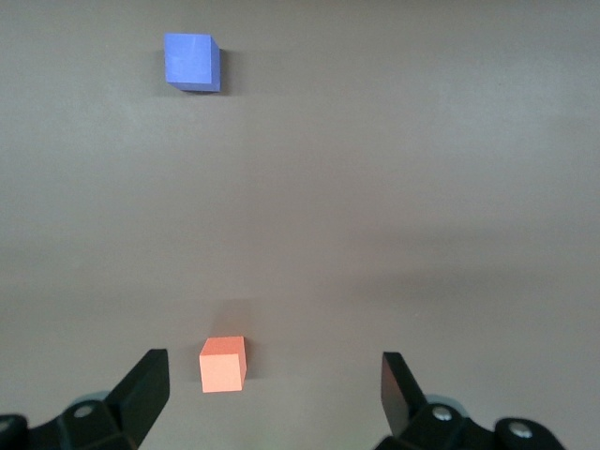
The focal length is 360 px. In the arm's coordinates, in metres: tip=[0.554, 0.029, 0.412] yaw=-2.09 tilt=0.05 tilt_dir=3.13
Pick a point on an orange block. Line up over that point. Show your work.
Orange block: pixel (223, 353)
Going straight down, the gripper lands at: (285, 221)
Error right in the picture ~ -0.100 m
Error up in the picture ~ -0.195 m
Picture right, in the arm's axes = (cos(yaw), sin(yaw)) = (cos(-2.09), sin(-2.09)) = (-0.496, -0.868)
Picture up, in the arm's axes = (-sin(yaw), cos(yaw)) = (0.868, -0.496)
Move = error right * picture right + error up * picture up = -0.100 * (-0.496, -0.868) + (-0.195) * (0.868, -0.496) = (-0.120, 0.184) m
New position = tip + move = (0.554, 0.029) + (-0.120, 0.184) = (0.434, 0.213) m
Distance to move = sqrt((-0.120)**2 + 0.184**2) = 0.220 m
Lined up before the move (within 0.02 m)? 0.220 >= 0.02, so no
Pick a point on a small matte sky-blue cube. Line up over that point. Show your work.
Small matte sky-blue cube: pixel (192, 58)
Going straight down, the gripper lands at: (285, 221)
Error right in the picture ~ -0.115 m
Error up in the picture ~ 0.226 m
Picture right, in the arm's axes = (cos(yaw), sin(yaw)) = (cos(-2.09), sin(-2.09)) = (-0.496, -0.868)
Picture up, in the arm's axes = (-sin(yaw), cos(yaw)) = (0.868, -0.496)
Move = error right * picture right + error up * picture up = -0.115 * (-0.496, -0.868) + 0.226 * (0.868, -0.496) = (0.253, -0.012) m
New position = tip + move = (0.554, 0.029) + (0.253, -0.012) = (0.807, 0.017) m
Distance to move = sqrt(0.253**2 + (-0.012)**2) = 0.253 m
Lined up before the move (within 0.02 m)? 0.253 >= 0.02, so no
